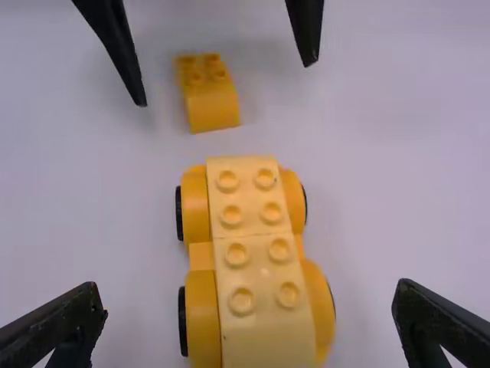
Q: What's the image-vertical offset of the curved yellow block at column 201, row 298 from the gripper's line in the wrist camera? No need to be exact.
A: 1 cm down
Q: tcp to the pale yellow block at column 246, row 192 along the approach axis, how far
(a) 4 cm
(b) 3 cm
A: a
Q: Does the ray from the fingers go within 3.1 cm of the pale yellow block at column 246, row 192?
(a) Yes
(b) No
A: a
